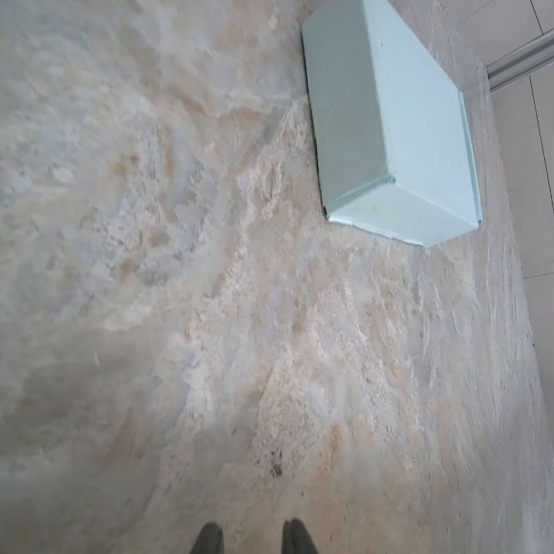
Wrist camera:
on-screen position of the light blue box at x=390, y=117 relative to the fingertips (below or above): above
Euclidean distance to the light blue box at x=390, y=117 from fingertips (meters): 0.194
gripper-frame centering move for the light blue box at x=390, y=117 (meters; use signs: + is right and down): (0.074, -0.088)
